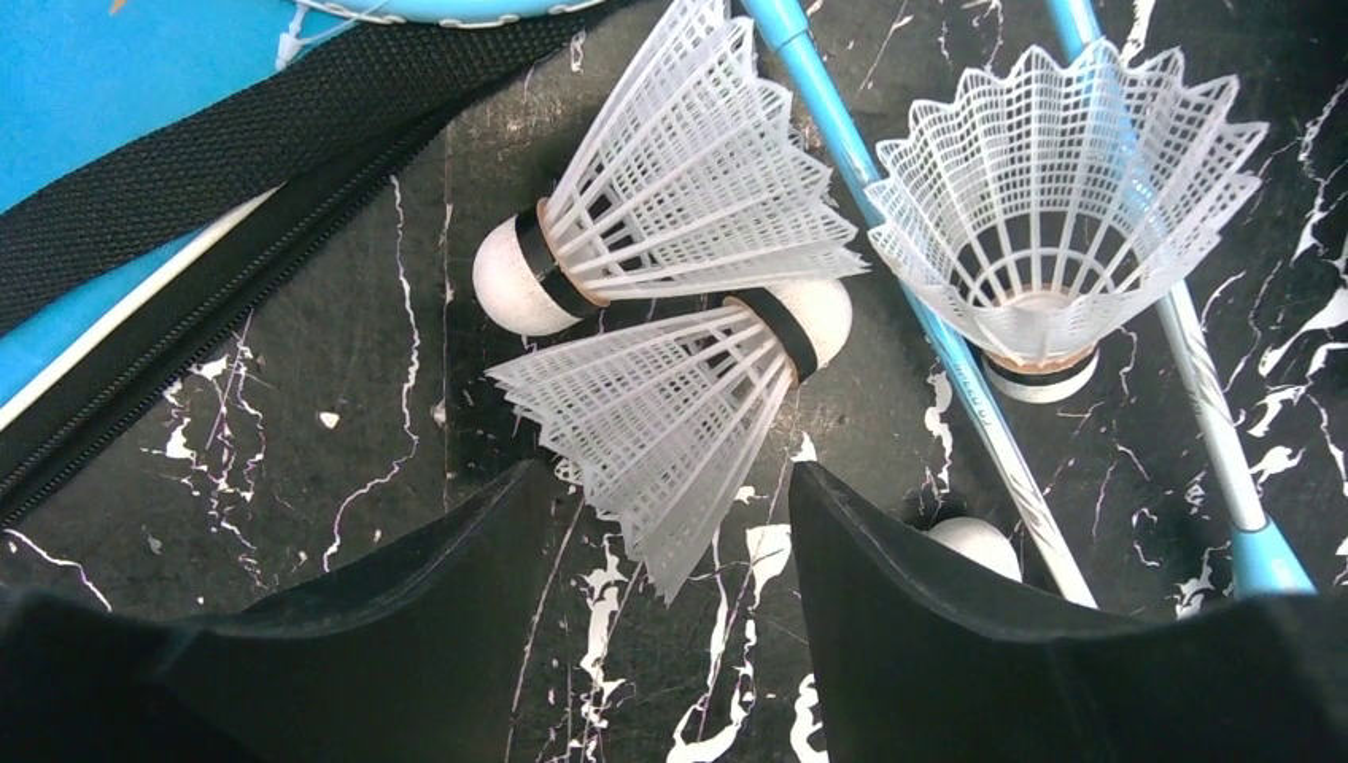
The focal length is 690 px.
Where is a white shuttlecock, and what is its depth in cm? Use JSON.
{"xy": [1064, 189], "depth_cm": 15.2}
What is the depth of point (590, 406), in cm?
13.6
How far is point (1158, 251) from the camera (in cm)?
11.6
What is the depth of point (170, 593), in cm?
17.9
